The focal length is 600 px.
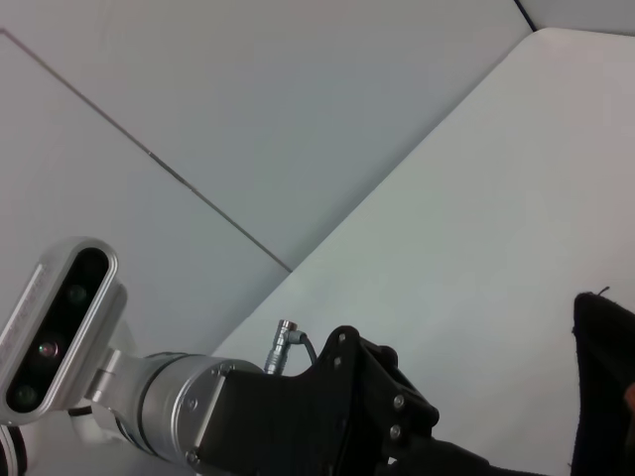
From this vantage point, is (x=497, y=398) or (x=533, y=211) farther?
(x=533, y=211)

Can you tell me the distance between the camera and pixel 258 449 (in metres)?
0.258

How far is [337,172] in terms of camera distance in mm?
709

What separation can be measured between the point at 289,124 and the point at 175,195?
14.7cm

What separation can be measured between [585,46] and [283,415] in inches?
21.78

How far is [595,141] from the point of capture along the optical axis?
534mm

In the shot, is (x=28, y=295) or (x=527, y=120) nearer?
(x=28, y=295)

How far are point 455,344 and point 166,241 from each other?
341 millimetres

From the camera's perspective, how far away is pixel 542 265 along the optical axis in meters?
0.485

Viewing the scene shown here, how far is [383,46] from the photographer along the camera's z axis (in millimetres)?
667

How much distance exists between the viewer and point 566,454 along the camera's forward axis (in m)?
0.379

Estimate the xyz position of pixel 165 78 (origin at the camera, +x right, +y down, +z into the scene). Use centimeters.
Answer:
(-15.7, -15.9, 59.7)

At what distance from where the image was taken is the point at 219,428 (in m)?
0.283

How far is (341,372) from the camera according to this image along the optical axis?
241mm

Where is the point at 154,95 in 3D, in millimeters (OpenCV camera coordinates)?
(-169, -143, 600)

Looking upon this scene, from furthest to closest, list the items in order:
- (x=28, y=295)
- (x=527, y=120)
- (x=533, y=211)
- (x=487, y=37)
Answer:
(x=487, y=37) > (x=527, y=120) > (x=533, y=211) > (x=28, y=295)

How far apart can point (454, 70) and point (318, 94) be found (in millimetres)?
173

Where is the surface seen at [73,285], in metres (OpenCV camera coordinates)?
(-0.125, 0.023, 0.302)

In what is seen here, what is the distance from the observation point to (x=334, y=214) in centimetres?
73.1

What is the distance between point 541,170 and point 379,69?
22.3 cm

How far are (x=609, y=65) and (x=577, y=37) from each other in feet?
0.271

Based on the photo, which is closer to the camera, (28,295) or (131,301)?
(28,295)

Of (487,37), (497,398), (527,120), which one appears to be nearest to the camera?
(497,398)
